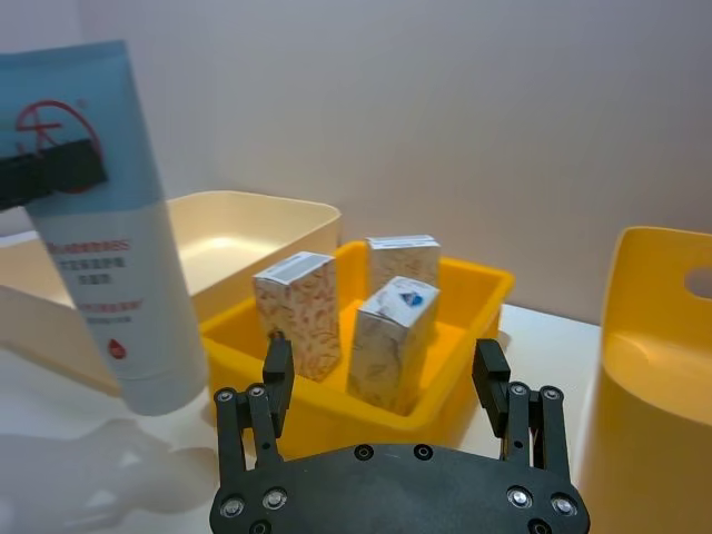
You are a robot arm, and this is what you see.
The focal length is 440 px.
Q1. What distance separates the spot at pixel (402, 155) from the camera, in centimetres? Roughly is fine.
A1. ~51 centimetres

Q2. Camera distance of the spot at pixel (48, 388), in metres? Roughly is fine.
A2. ~0.35 metres

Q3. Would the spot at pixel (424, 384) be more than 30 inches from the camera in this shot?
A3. no

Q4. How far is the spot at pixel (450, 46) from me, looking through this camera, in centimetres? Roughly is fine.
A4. ~45 centimetres

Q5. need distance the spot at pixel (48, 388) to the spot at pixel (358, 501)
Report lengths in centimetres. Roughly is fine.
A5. ~35 centimetres

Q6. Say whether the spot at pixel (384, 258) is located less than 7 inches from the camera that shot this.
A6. no

